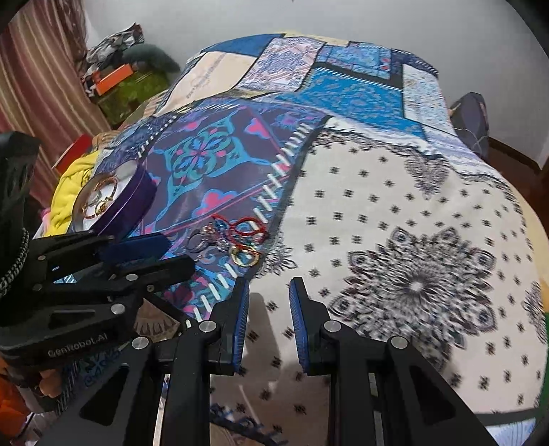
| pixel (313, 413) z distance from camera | 3 in |
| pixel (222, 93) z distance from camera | 14 in |
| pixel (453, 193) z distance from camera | 5 in |
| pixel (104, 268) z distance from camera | 4 in |
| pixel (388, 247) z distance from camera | 5 in |
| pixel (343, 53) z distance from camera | 18 in |
